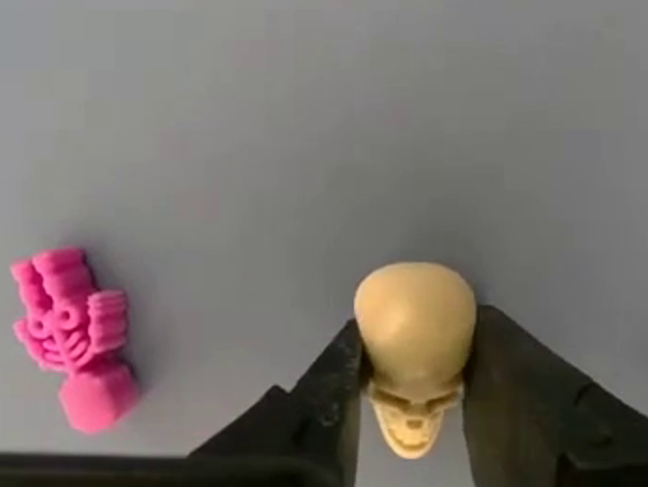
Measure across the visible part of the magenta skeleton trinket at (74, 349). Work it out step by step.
Real size: about 3.4 cm
Edge pixels: (63, 250), (84, 432)
Size in pixels = sqrt((84 - 63)^2 + (432 - 250)^2) = 183 px
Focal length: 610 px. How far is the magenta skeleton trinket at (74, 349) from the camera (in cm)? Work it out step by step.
Depth = focal length * real size / size in pixels = 610 * 3.4 / 183 = 11.3 cm
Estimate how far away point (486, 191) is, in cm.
10.2
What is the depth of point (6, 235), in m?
0.12
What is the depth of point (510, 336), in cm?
8.9
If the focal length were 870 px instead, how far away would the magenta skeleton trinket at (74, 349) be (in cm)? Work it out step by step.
Depth = focal length * real size / size in pixels = 870 * 3.4 / 183 = 16.2 cm
